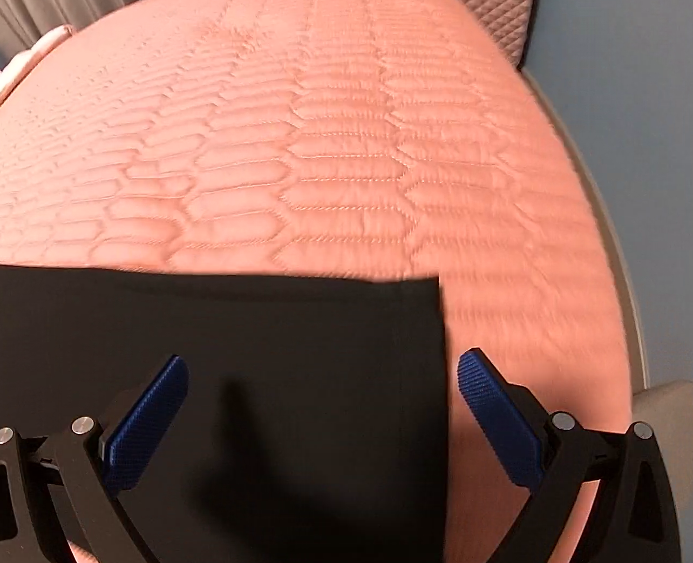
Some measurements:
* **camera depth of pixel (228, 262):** 175 millimetres.
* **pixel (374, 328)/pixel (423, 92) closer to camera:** Pixel (374, 328).
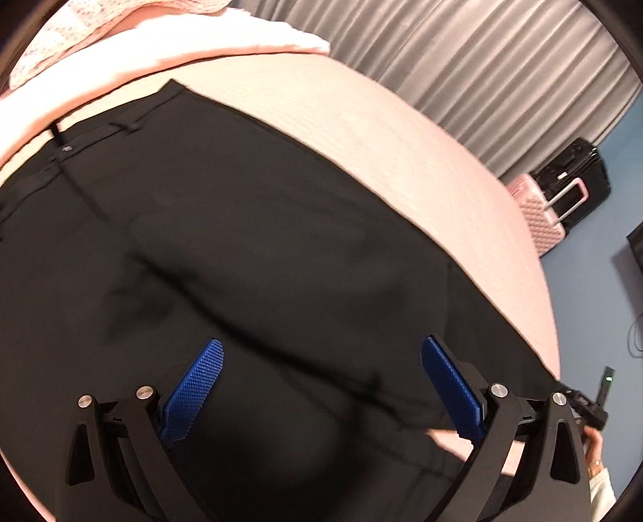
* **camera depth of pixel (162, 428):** 55 millimetres.
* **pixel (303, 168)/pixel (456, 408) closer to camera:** Pixel (456, 408).
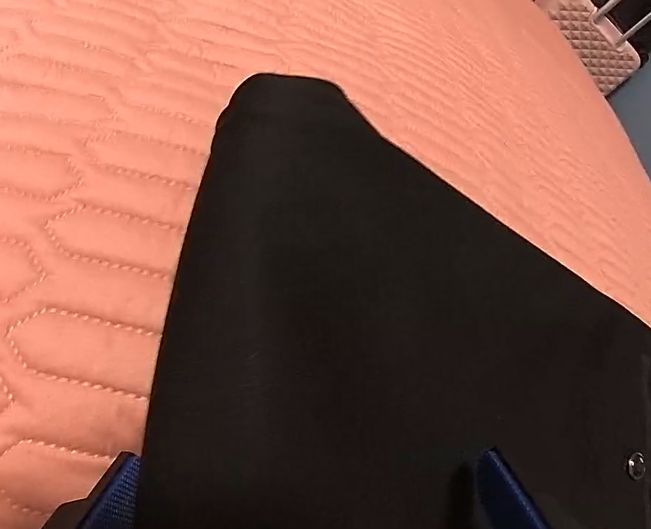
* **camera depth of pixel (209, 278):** 118 millimetres.
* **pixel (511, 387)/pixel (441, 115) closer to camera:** Pixel (511, 387).
